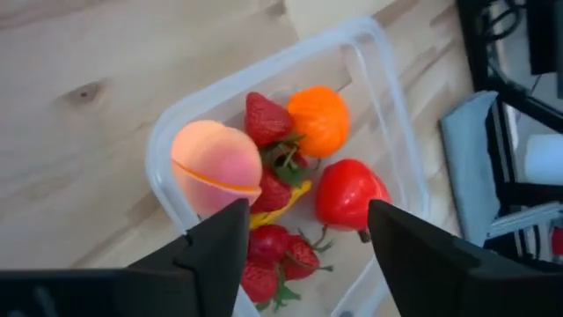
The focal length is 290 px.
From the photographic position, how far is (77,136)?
141 millimetres

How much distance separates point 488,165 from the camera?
1.568ft

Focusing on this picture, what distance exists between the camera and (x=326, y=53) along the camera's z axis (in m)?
0.250

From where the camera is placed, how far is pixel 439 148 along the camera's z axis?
39.1cm

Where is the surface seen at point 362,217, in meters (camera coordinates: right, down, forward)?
(0.057, 0.041, 0.205)

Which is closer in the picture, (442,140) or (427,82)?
(427,82)

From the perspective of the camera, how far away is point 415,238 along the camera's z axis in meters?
0.075

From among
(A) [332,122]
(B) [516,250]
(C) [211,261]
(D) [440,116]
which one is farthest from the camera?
(B) [516,250]

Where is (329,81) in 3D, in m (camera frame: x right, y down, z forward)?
(0.040, -0.071, 0.252)

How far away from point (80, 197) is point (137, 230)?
33mm

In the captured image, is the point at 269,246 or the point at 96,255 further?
the point at 269,246

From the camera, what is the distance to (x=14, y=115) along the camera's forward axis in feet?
0.414

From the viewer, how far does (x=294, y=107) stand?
0.196m

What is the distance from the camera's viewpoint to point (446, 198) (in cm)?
40.8

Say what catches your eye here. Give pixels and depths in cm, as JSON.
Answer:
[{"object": "peach-coloured ball", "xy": [216, 160], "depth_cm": 13.8}]

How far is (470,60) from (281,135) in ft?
1.367

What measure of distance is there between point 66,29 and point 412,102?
0.333m

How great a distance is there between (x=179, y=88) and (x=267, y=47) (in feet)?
0.251
